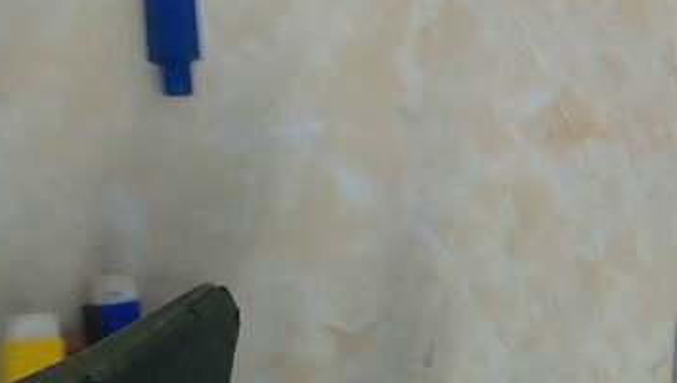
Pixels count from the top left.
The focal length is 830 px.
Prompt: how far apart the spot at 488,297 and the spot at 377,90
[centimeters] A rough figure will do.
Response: ~10 centimeters.

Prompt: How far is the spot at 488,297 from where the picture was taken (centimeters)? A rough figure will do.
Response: ~36 centimeters.

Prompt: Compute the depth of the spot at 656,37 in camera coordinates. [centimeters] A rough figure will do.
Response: ~48 centimeters.

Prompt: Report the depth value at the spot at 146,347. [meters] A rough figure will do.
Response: ~0.12 meters.

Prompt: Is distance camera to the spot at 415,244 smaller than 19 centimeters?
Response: No.

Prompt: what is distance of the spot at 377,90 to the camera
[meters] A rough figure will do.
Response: ~0.32 meters.

